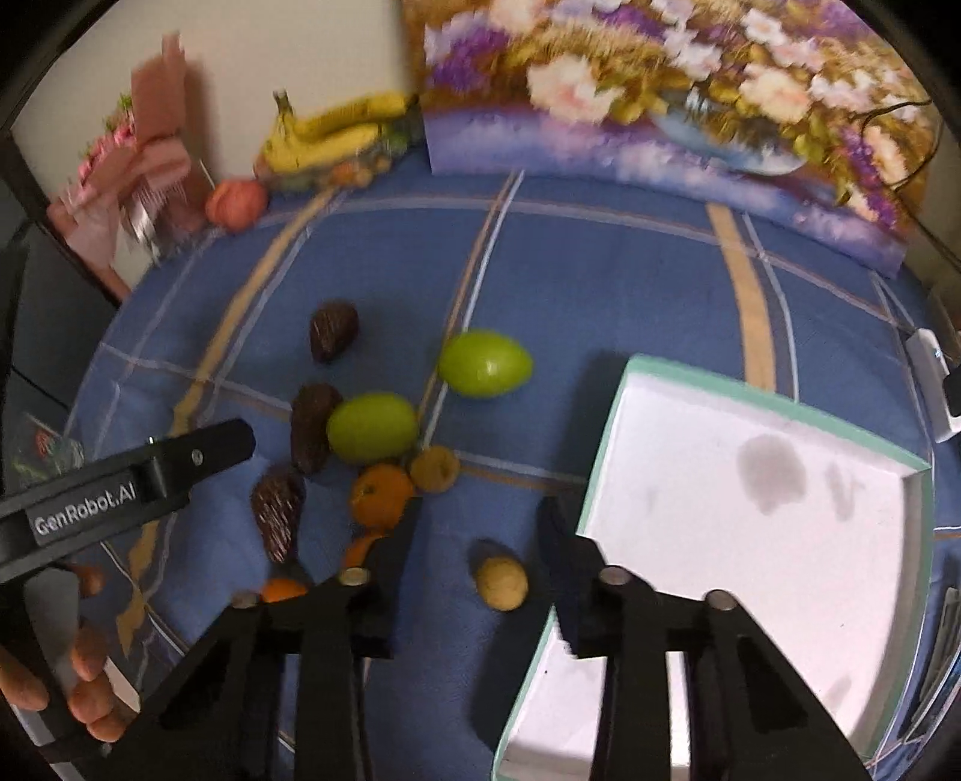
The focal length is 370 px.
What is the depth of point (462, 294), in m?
0.250
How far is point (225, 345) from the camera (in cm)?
27.4
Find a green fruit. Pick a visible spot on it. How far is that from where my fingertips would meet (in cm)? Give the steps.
Where the fingertips would meet: at (481, 513), depth ≈ 12.9 cm
Green fruit: at (373, 426), depth ≈ 18.4 cm
Ahead = object depth − fingertip depth = 18.4 − 12.9 = 5.5 cm
Right of the fingertips ≈ -5.5 cm
Down from the fingertips ≈ -2.9 cm
Straight-line distance = √(ahead² + right² + down²) = √(5.5² + (-5.5)² + (-2.9)²) = 8.3 cm
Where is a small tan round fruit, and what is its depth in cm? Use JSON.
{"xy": [501, 581], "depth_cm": 15.5}
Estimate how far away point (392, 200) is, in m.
0.325
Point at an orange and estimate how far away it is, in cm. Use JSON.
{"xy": [382, 495], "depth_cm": 17.3}
